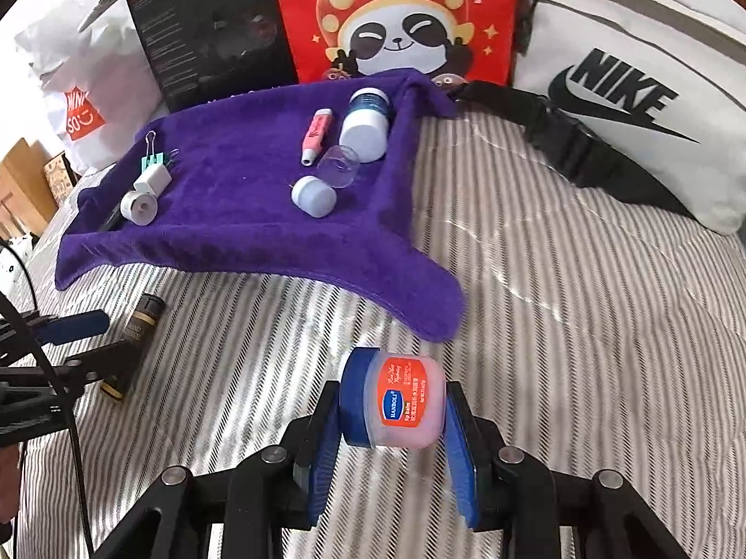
A gripper starting at the camera moves straight at a fixed speed. Which of the lip balm jar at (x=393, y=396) or the bottle at (x=365, y=124) takes more time to reach? Answer: the bottle
In top-left-origin pixel coordinates, would checking whether the y of the bottle at (x=365, y=124) exceeds the y of the lip balm jar return true? Answer: no
